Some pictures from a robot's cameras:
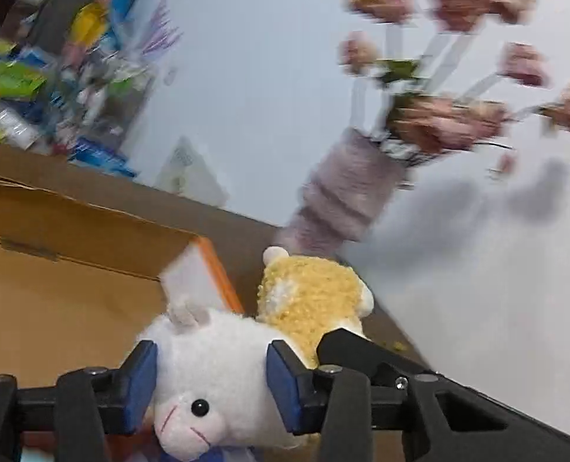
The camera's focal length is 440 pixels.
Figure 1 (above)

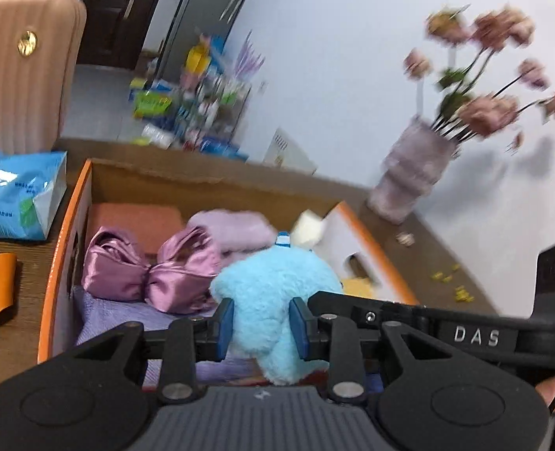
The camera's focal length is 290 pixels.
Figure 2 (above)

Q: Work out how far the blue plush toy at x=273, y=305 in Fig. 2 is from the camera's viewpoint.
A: approximately 148 millimetres
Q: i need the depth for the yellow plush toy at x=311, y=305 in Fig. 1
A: approximately 211 millimetres
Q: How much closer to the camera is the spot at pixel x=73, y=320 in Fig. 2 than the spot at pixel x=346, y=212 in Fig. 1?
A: 501 millimetres
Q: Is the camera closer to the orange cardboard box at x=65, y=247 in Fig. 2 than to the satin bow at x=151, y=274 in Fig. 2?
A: yes
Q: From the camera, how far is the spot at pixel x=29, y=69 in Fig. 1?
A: approximately 2191 millimetres
